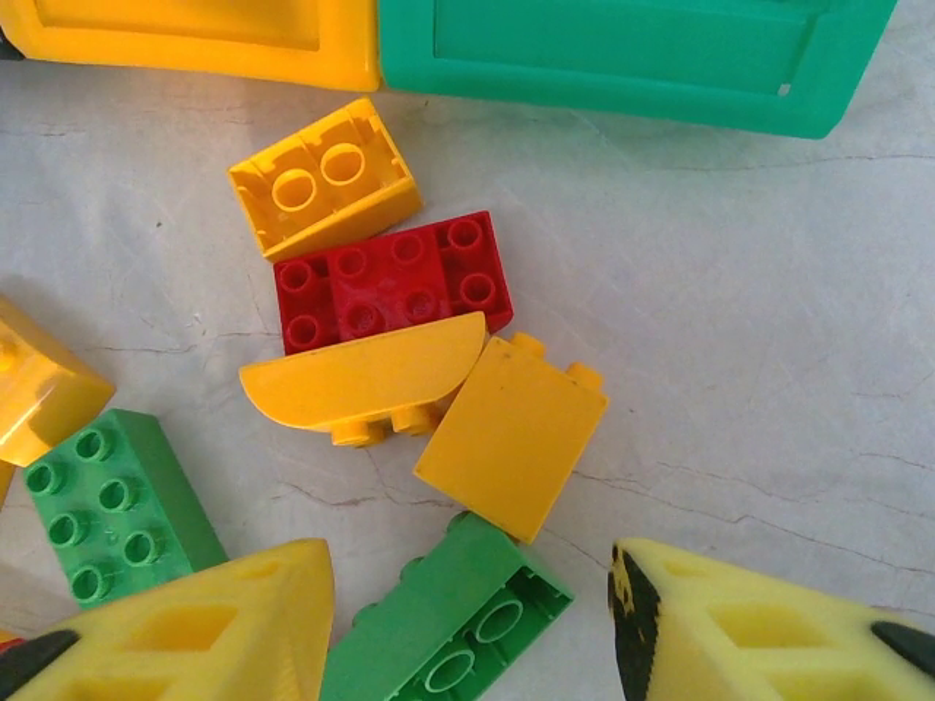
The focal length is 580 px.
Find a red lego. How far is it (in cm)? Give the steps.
Pixel: (396, 285)
Edges: (281, 322), (501, 268)
Size in the image = √((501 − 281)² + (322 − 268)²) = 227 px
Real size ≈ 6.3 cm
Distance from the camera = focal length × real size / size in the image = 580 × 6.3 / 227 = 16.1 cm
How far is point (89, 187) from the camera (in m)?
0.20
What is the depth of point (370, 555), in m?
0.16
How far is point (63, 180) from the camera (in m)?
0.20
